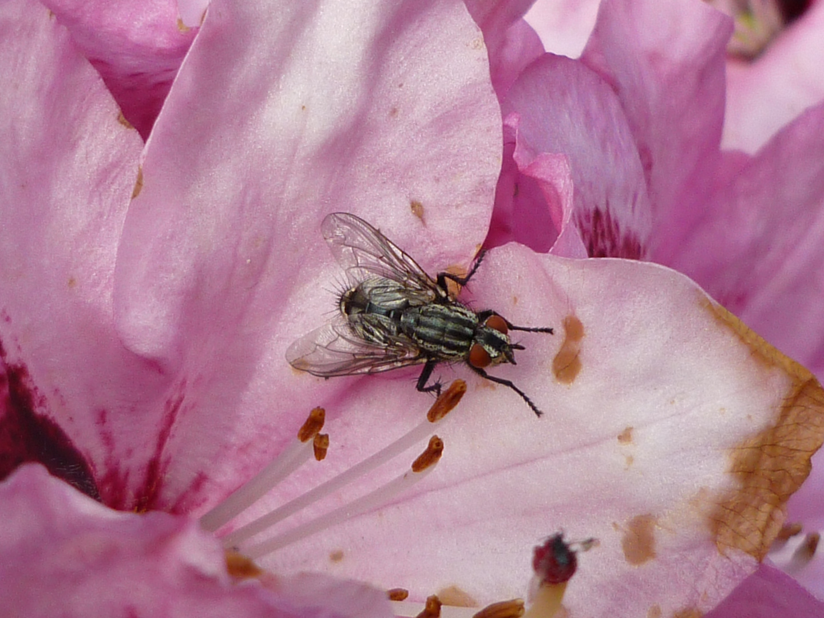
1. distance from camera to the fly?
11.7 cm or so.
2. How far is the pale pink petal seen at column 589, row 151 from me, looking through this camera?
About 11.5 cm.
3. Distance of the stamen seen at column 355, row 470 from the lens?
About 10.7 cm from the camera.
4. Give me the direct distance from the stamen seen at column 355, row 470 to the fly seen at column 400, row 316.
I get 1.4 cm.
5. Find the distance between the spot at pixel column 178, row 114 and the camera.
I'd say 10.0 cm.
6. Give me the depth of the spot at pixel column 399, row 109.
Maybe 10.4 cm.
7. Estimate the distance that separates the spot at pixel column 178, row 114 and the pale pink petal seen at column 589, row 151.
I'd say 3.0 cm.
